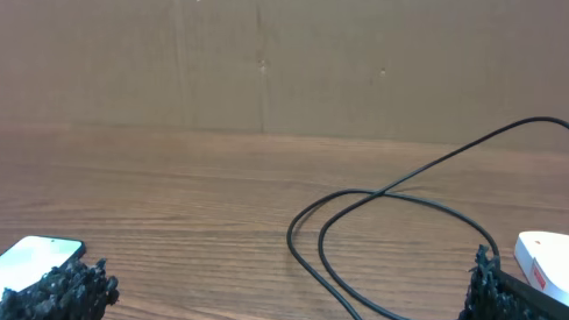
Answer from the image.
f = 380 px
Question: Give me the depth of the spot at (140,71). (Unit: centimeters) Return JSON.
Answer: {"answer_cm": 66.0}

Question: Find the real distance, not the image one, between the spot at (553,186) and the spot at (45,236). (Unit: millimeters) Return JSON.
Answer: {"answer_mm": 615}

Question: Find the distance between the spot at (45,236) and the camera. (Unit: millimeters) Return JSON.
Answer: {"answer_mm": 419}

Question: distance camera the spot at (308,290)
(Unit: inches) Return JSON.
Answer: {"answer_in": 13.4}

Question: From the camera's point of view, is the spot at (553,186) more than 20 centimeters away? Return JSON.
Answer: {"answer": true}

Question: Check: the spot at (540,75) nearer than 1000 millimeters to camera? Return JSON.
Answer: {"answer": true}

